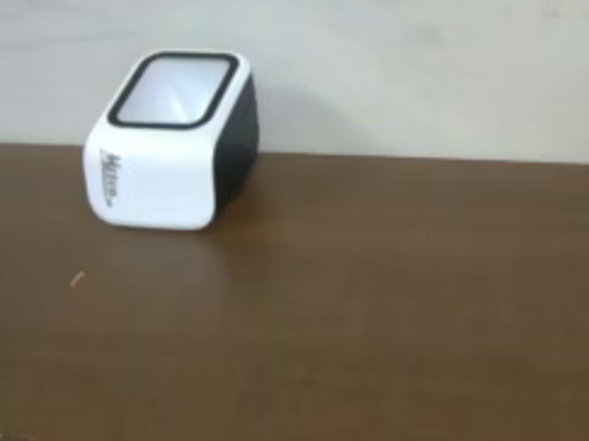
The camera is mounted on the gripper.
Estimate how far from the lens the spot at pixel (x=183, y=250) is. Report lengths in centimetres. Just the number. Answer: 52.9
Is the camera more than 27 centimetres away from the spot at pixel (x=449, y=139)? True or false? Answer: true
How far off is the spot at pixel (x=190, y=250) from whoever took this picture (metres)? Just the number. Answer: 0.528
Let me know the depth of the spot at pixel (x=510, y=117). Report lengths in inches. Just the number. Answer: 23.6
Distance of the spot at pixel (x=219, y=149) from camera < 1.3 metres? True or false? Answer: true
